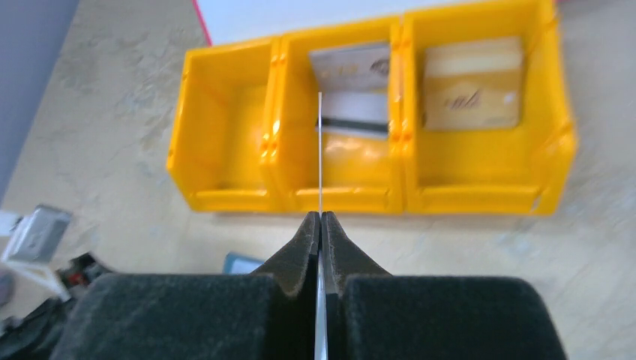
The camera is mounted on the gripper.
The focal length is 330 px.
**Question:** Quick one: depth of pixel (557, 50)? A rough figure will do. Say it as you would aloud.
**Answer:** ten inches

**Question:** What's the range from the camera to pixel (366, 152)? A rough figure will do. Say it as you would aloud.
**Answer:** fourteen inches

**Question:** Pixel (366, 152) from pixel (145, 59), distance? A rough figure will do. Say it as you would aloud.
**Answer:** sixteen inches

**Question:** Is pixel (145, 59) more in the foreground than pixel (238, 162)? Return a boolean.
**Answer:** false

